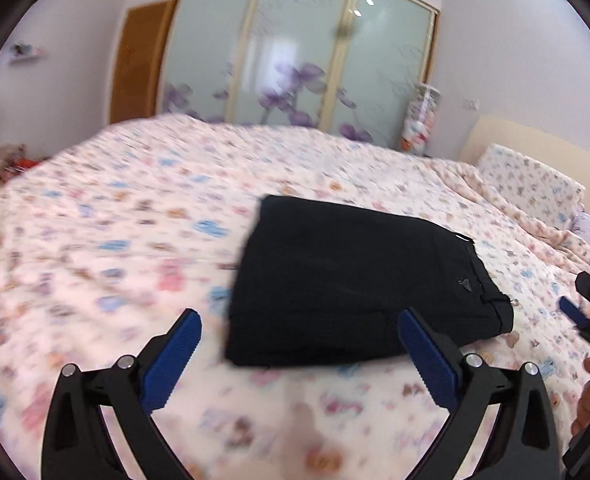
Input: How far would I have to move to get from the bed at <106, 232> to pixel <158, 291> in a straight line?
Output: ~15.4 cm
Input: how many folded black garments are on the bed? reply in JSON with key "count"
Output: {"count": 1}
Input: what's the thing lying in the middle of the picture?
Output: folded black garment
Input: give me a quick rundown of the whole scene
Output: A bedroom seen from a low angle over a bed with a pale, colourfully patterned cover, with a folded black garment lying on it. Behind the bed are glass panels with purple flowers and gold trim, and a pillow sits by the cream headboard on the right. Dark gripper jaws with blue pads reach in from the bottom.
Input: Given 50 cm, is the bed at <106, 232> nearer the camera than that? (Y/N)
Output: Y
